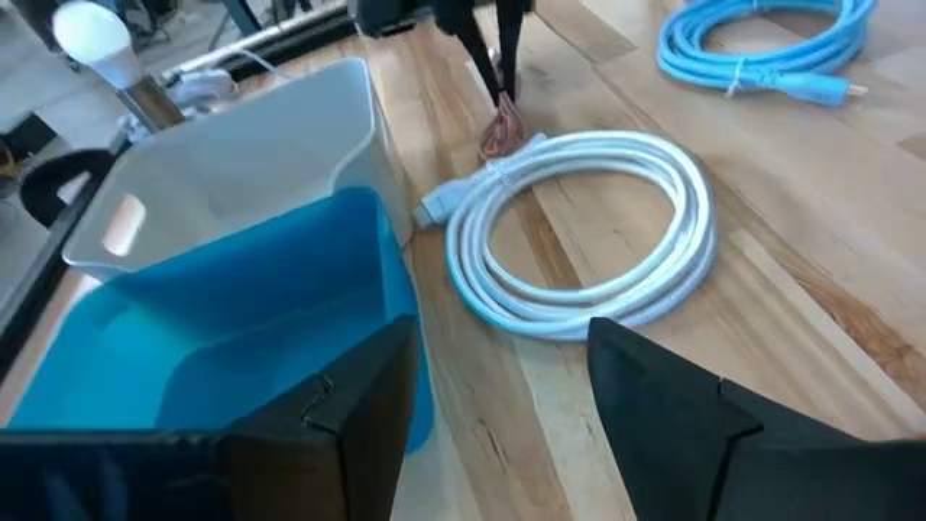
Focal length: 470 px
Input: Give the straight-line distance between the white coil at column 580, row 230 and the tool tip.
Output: 17.9 cm
